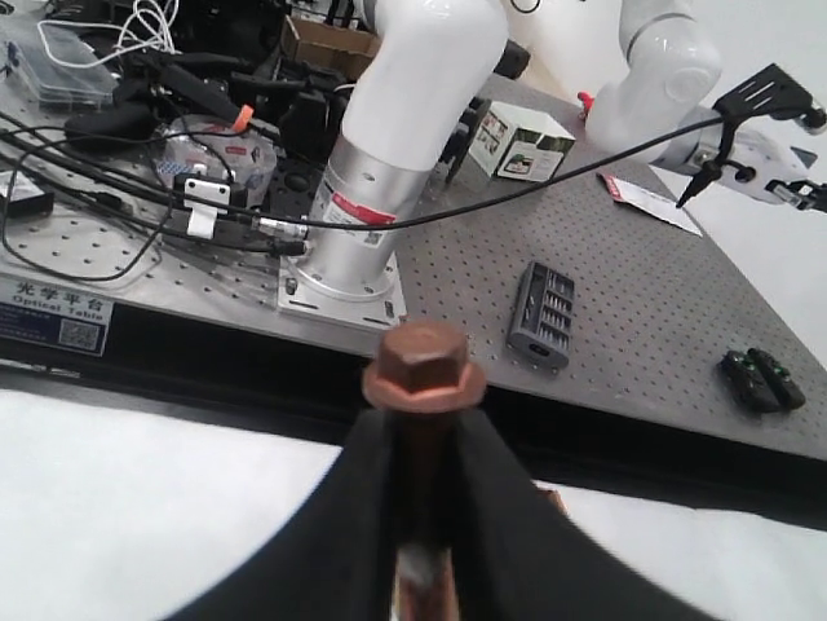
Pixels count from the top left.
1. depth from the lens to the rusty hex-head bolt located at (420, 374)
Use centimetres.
10.3
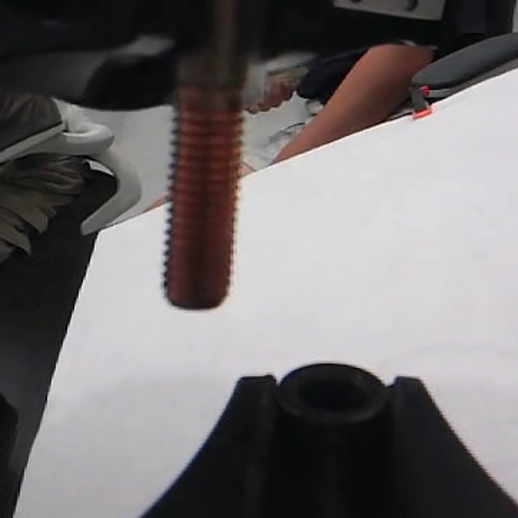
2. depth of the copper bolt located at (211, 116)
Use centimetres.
8.6
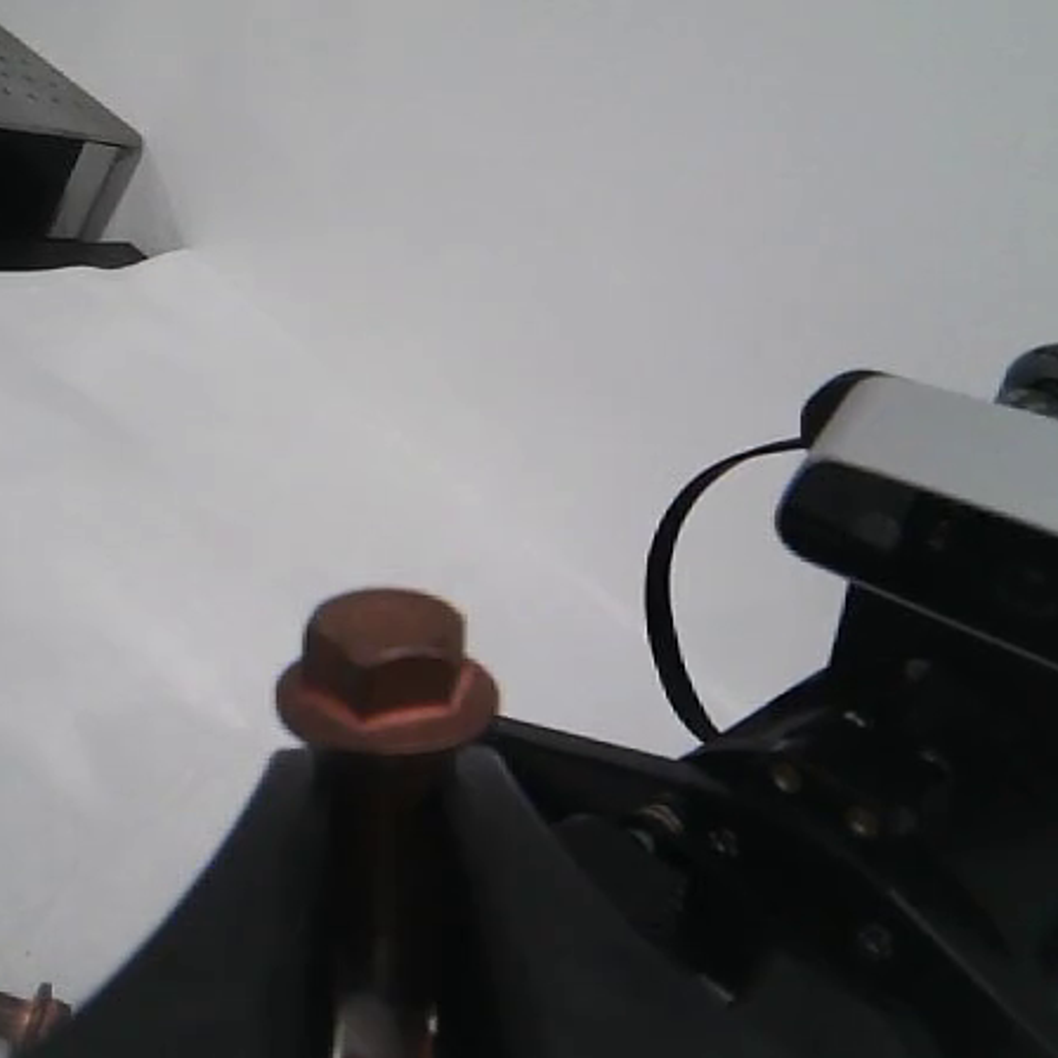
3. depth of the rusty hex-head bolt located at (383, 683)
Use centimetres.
9.7
